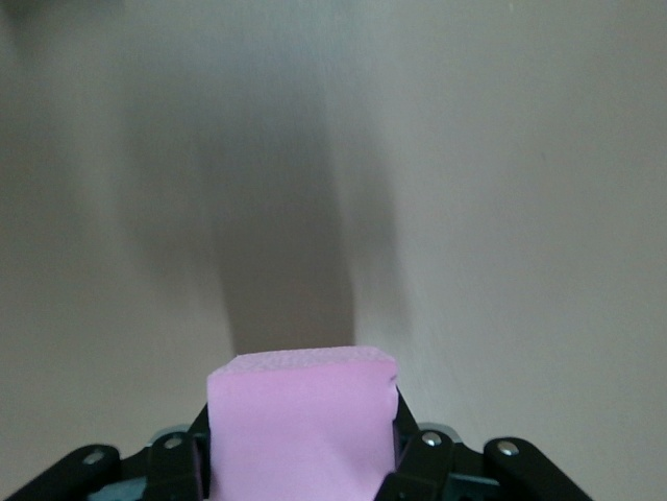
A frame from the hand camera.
The camera sees the surface at [501, 109] at a depth of 21.8 centimetres.
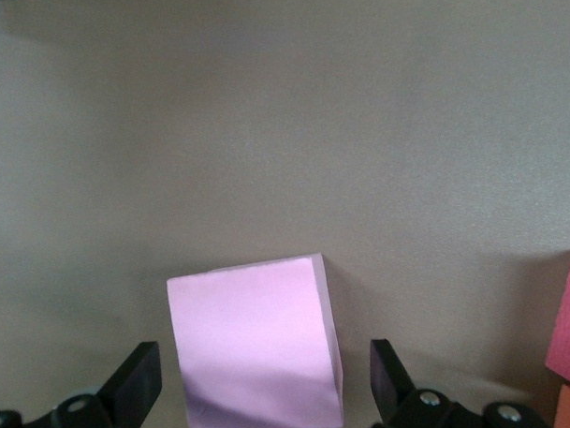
The camera sees the surface at [24, 339] at a depth of 22.0 centimetres.
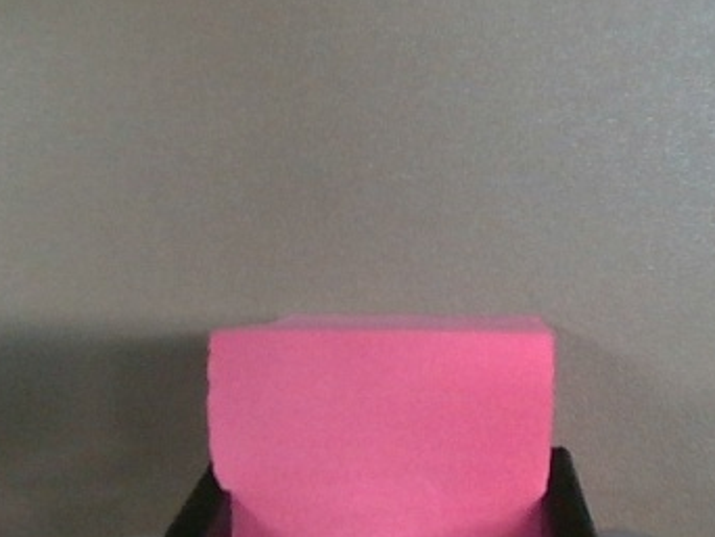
The camera sees the surface at [632, 437] at a depth of 19.0 centimetres.
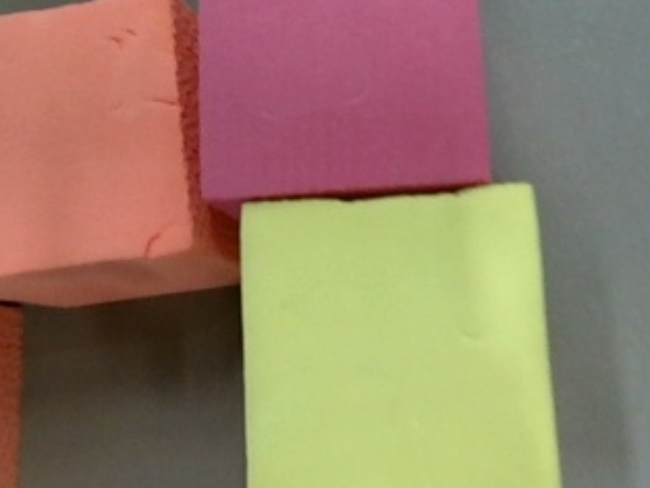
The camera sees the surface at [287, 408] at a depth of 15.8 centimetres.
